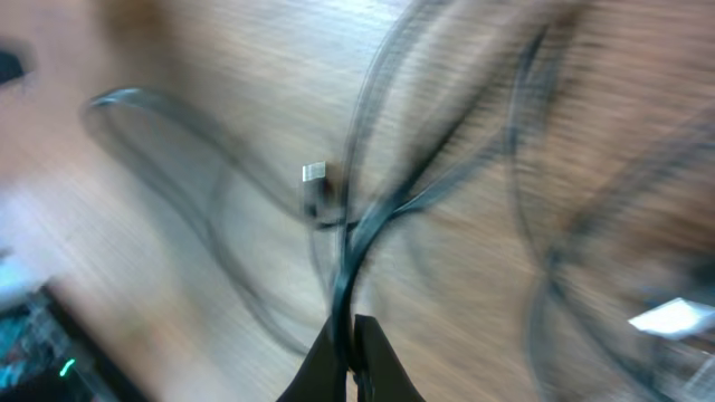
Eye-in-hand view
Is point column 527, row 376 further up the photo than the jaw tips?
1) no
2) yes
1
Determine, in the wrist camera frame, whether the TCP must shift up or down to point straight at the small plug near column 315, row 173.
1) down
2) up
2
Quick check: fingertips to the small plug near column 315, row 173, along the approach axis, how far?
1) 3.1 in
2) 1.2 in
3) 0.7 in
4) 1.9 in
1
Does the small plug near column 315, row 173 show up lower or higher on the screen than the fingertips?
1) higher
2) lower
1
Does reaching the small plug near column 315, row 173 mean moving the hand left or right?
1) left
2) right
1
